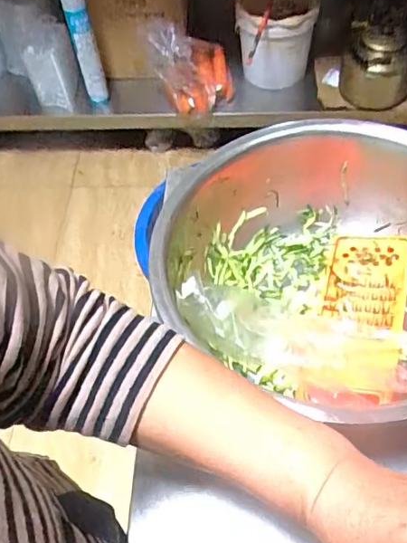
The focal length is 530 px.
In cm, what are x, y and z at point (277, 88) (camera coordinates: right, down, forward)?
(23.5, -56.8, 177.4)

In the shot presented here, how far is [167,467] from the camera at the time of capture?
486 mm

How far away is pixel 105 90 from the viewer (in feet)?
5.841

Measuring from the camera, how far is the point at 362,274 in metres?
0.584

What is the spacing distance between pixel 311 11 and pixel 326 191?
1201mm

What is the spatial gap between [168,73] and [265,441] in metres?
1.487

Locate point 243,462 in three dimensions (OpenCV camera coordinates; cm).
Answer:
(2.3, 10.7, 28.3)

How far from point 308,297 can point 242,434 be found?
0.305 m

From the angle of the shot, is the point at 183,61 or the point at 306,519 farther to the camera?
the point at 183,61

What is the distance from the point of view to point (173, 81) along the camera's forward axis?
1648 millimetres

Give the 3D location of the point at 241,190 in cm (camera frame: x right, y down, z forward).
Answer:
(4.1, -8.6, 59.5)

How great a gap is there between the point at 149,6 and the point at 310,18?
504mm

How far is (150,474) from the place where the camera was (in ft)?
1.606

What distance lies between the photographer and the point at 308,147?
59.1 cm

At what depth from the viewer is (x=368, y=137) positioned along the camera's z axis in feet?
1.869

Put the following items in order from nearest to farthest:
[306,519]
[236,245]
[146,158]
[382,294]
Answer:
[306,519]
[382,294]
[236,245]
[146,158]

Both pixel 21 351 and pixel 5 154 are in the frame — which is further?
pixel 5 154

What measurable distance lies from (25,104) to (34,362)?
6.027 feet

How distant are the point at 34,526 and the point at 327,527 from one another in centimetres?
14.5

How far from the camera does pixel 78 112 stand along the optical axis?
1.857m

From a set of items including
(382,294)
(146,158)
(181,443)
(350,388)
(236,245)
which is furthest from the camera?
(146,158)

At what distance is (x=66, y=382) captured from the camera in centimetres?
31.5
